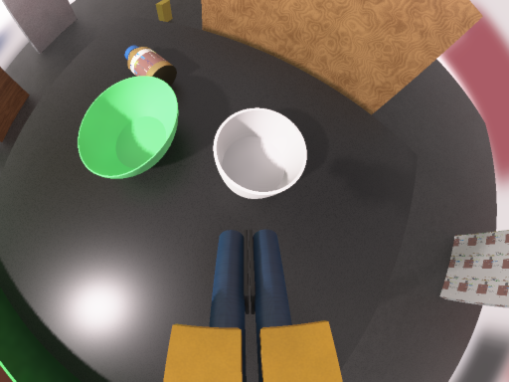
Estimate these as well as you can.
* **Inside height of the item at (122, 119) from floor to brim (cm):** 5.9 cm
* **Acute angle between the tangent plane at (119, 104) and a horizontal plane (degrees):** 63 deg
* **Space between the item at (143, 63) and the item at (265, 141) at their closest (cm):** 14.0 cm
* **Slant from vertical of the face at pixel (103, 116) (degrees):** 24 deg
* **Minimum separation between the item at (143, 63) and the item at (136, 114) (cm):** 1.5 cm
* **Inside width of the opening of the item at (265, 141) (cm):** 9.5 cm
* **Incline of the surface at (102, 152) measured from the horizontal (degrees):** 58 deg
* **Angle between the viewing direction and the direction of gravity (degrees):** 14 deg
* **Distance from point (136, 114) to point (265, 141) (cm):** 19.8 cm
